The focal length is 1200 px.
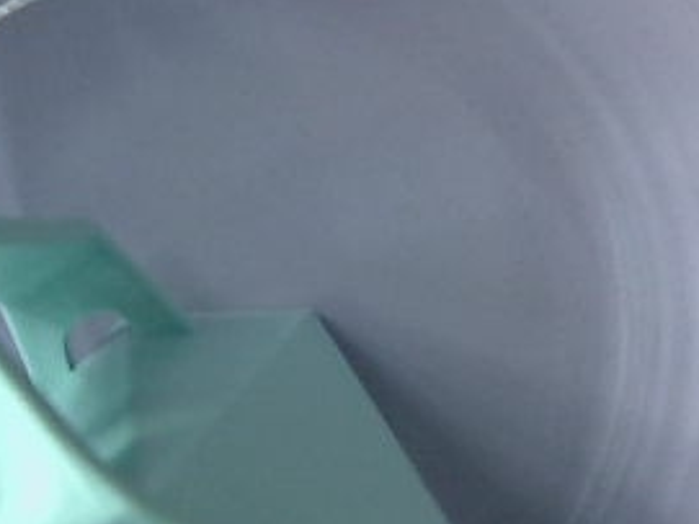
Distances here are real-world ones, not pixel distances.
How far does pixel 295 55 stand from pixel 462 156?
3.3 cm

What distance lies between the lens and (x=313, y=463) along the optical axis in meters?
0.139

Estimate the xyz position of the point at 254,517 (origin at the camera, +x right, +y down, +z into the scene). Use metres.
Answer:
(-0.009, 0.024, 0.115)

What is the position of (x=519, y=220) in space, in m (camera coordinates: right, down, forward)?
(0.030, -0.007, 0.208)

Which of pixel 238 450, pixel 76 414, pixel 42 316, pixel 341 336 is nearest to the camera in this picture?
pixel 238 450

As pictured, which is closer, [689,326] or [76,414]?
[76,414]

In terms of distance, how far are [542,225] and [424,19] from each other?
0.041 m

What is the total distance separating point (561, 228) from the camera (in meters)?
0.208

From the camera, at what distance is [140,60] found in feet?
0.650

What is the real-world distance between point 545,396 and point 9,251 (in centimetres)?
10.2

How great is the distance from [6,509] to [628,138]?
127 millimetres

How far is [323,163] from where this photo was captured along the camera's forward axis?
20.5 cm

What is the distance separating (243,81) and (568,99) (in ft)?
0.179

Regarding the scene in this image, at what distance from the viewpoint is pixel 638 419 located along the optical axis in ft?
0.699

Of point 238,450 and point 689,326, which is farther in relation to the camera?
point 689,326

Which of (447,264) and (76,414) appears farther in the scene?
(447,264)

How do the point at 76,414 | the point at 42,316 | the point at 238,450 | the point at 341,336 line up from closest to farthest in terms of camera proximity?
the point at 238,450 < the point at 76,414 < the point at 42,316 < the point at 341,336

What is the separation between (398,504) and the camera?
0.140 metres

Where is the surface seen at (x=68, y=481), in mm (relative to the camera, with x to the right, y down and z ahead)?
(-24, 19, 105)

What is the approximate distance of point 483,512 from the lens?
8.70 inches

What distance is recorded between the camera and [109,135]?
20.1 centimetres

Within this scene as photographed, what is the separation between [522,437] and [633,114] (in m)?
0.062

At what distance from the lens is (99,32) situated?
196 mm
